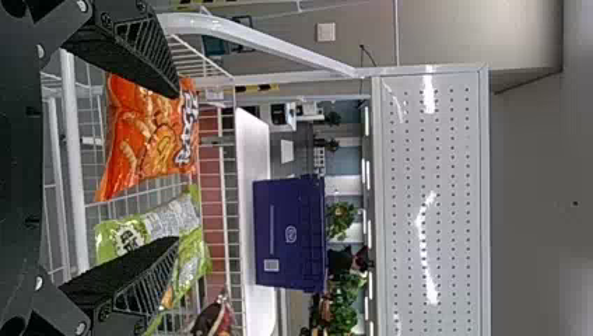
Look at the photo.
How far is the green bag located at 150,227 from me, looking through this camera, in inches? approx. 14.8 inches
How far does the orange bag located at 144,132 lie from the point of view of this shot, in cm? approx. 32.6 centimetres
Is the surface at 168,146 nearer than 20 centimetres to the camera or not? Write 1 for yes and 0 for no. 0
